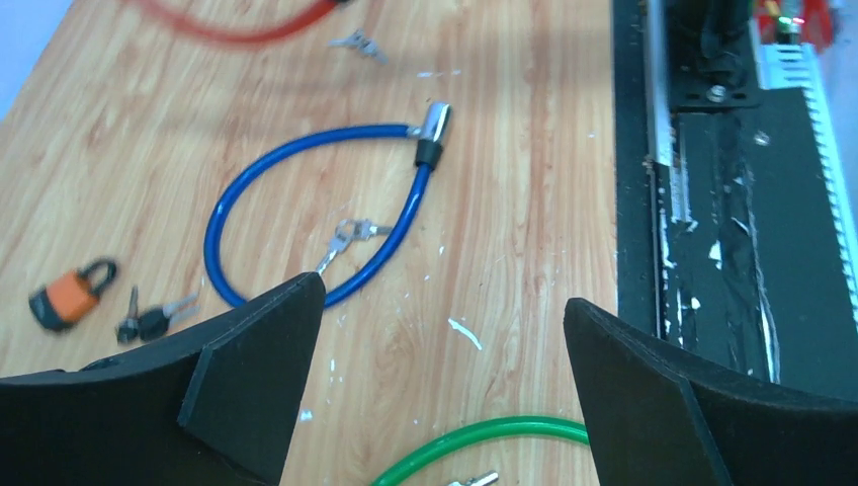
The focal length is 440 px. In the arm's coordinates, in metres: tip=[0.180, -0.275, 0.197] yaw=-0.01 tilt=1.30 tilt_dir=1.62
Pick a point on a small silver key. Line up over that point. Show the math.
Small silver key: pixel (344, 235)
Spot straight below the gripper: (487, 378)
Offset right in the image ≈ -0.120 m
Offset up in the image ≈ 0.119 m
Image right, in the arm's axes = (cos(yaw), sin(yaw)) = (cos(-0.01), sin(-0.01)) = (1.000, -0.010)
Image up, in the arm's axes = (-sin(yaw), cos(yaw)) = (0.010, 1.000)
Move = offset right × image right + offset up × image up = -0.120 × (1.000, -0.010) + 0.119 × (0.010, 1.000) = (-0.119, 0.120) m
New position = tip + move = (0.180, -0.275) + (-0.119, 0.120) = (0.061, -0.155) m
Distance to move = √((-0.119)² + 0.120²) = 0.169 m
Lined up already (within 0.02 m)? 0.169 ≥ 0.02, so no
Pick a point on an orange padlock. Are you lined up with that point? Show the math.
Orange padlock: pixel (64, 301)
Spot straight below the gripper: (487, 378)
Offset right in the image ≈ -0.372 m
Offset up in the image ≈ 0.062 m
Image right, in the arm's axes = (cos(yaw), sin(yaw)) = (cos(-0.01), sin(-0.01)) = (1.000, -0.010)
Image up, in the arm's axes = (-sin(yaw), cos(yaw)) = (0.010, 1.000)
Move = offset right × image right + offset up × image up = -0.372 × (1.000, -0.010) + 0.062 × (0.010, 1.000) = (-0.371, 0.066) m
New position = tip + move = (0.180, -0.275) + (-0.371, 0.066) = (-0.191, -0.209) m
Distance to move = √((-0.371)² + 0.066²) = 0.377 m
Lined up (within 0.02 m)? 0.377 ≥ 0.02, so no
